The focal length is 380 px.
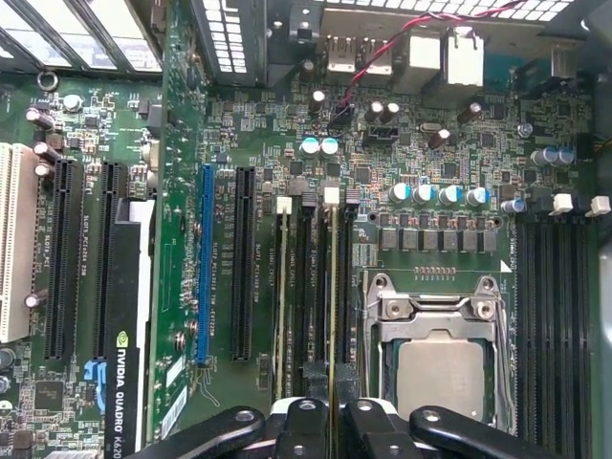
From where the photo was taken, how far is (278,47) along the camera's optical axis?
178 millimetres

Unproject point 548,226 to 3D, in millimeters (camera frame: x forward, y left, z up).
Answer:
(195, -127, 5)

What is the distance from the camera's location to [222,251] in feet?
0.598

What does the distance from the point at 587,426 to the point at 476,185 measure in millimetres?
136

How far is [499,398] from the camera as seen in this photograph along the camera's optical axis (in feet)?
0.612

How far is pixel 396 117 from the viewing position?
193 mm

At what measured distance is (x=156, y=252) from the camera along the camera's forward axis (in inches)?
4.41

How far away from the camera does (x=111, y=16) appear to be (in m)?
0.139

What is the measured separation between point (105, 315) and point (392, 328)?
0.431 feet

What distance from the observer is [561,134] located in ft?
0.664

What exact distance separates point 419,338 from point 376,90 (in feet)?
0.411

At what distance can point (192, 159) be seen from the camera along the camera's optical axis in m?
0.148

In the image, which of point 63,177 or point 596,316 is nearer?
point 63,177

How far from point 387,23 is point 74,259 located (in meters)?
0.177

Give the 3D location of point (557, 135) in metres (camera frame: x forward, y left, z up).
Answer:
(0.202, -0.137, 0.054)
